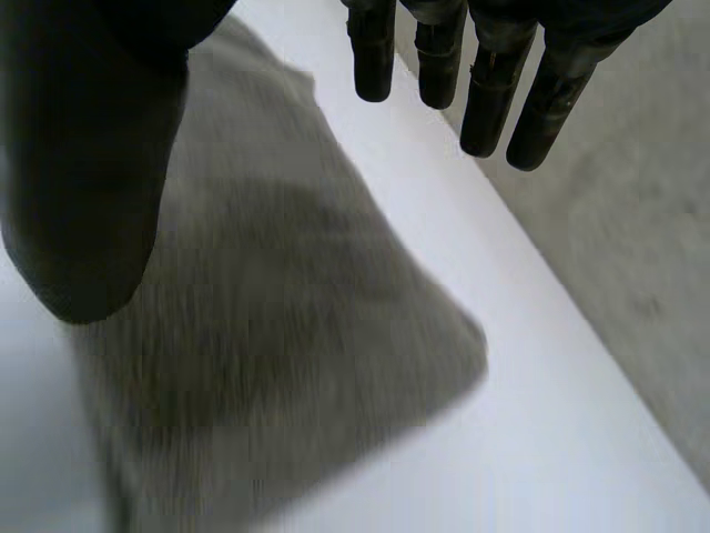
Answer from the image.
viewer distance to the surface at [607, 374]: 516 mm.
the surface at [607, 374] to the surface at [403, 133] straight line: 383 mm.
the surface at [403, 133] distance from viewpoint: 556 mm.
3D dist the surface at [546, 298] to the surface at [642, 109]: 256 mm.
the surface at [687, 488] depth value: 477 mm.
